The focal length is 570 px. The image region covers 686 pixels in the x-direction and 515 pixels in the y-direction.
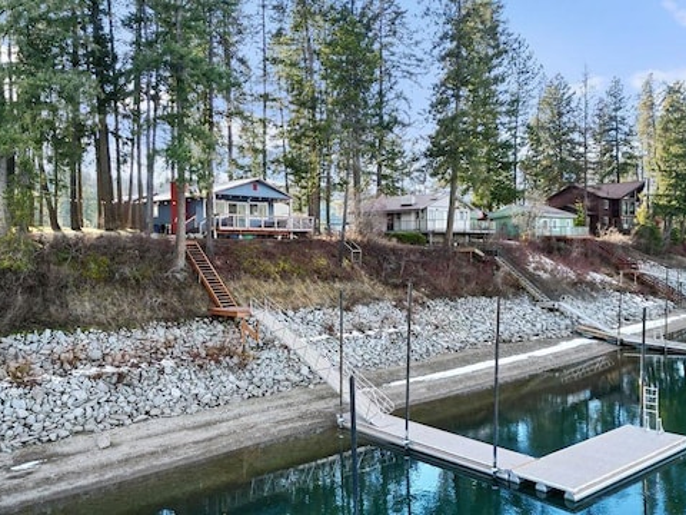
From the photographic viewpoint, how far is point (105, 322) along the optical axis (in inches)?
769

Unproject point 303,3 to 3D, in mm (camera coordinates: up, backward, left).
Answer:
(14627, -32715, 2269)

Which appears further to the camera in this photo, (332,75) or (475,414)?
(332,75)

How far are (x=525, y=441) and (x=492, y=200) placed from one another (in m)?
31.7

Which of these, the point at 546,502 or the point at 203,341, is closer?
the point at 546,502

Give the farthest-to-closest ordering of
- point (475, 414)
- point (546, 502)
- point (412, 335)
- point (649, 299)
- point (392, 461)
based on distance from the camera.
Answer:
point (649, 299), point (412, 335), point (475, 414), point (392, 461), point (546, 502)

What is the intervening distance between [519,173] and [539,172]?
3729 millimetres

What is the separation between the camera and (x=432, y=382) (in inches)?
878

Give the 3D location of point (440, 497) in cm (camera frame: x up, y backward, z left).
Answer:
(-601, -1430, -246)

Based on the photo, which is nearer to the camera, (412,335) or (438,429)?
(438,429)

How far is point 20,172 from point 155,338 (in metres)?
8.21

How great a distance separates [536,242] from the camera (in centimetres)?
4276

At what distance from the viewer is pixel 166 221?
32140 mm

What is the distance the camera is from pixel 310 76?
32.6 meters

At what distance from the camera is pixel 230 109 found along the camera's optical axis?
2897cm

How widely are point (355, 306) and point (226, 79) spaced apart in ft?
38.6

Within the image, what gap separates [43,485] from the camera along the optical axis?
1332 cm

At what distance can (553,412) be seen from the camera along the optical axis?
20.7m

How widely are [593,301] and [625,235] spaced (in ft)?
72.7

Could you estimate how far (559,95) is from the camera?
54373mm

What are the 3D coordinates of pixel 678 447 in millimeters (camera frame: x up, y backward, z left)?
(-5511, -16707, -9751)

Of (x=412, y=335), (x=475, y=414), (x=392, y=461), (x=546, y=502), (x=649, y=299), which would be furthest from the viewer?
(x=649, y=299)

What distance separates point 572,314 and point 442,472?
69.5 feet
